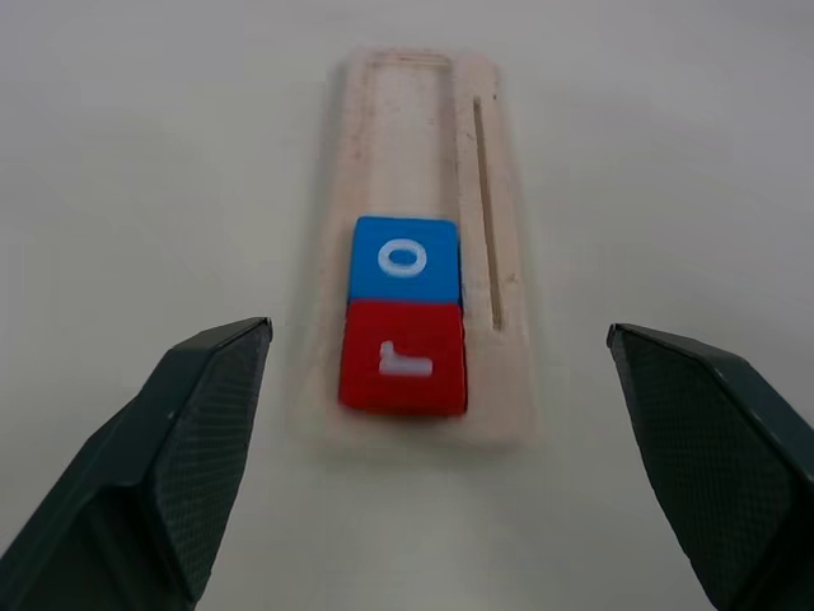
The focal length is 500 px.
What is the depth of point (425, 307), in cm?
14.0
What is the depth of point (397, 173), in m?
0.19
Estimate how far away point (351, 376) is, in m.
0.13
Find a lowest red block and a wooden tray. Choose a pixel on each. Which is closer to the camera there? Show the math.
Lowest red block: at (402, 349), depth ≈ 13.2 cm
Wooden tray: at (422, 153), depth ≈ 19.4 cm
Depths: 13.2 < 19.4
Answer: lowest red block
